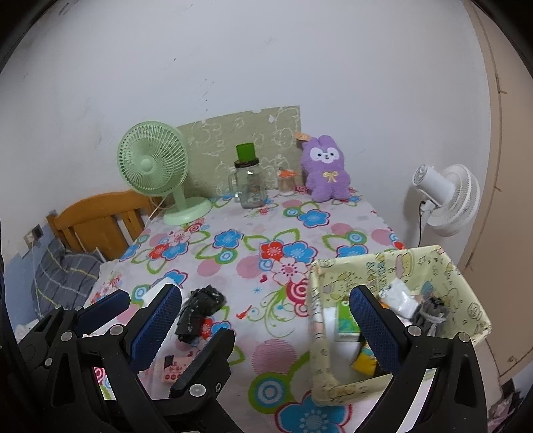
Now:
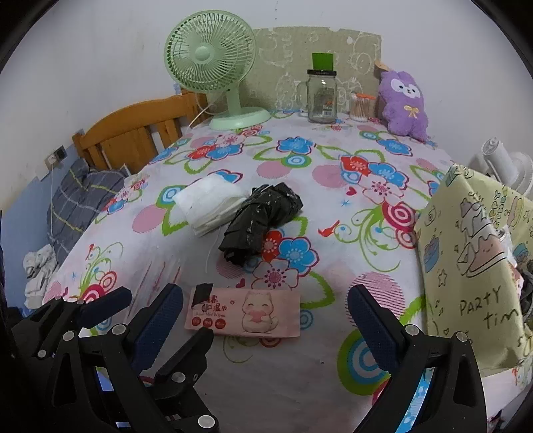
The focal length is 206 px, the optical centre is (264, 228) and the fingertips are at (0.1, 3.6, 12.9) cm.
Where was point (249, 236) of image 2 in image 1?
[189, 327]
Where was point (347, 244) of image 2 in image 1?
[255, 322]
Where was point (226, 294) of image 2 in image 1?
[182, 361]
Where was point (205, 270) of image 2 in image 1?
[168, 347]
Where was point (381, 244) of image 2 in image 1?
[281, 318]
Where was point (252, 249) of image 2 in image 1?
[192, 334]
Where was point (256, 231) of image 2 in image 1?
[193, 323]
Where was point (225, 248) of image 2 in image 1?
[177, 334]
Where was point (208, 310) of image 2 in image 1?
[172, 370]
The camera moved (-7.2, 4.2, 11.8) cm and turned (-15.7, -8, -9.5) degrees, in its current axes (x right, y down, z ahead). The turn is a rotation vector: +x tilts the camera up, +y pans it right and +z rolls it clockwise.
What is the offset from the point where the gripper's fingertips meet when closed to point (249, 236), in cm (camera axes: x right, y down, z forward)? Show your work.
Match in image 1: (189, 327)
Lens distortion: too large to triangulate
Depth ≈ 17.9 cm
Right of the camera = (x - centre x) · depth / focal length = (249 - 264) · 17.9 / 206 = -1.3 cm
Down from the camera = (y - centre y) · depth / focal length = (236 - 228) · 17.9 / 206 = 0.7 cm
Offset = (right, down, depth) - fingertips = (-1.3, 0.7, 17.9) - (0.1, 3.6, 12.9) = (-1.4, -2.9, 5.0) cm
Is that point where the fingertips would close? no
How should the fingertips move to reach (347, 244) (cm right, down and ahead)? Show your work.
Match in image 1: (255, 322)
Lens distortion: too large to triangulate
Depth ≈ 19.5 cm
Right of the camera ≈ 8.4 cm
Down from the camera ≈ 1.6 cm
Offset = (right, down, depth) - fingertips = (8.4, 1.6, 19.5) - (0.1, 3.6, 12.9) = (8.3, -2.0, 6.6) cm
Is that point where the fingertips would close? no
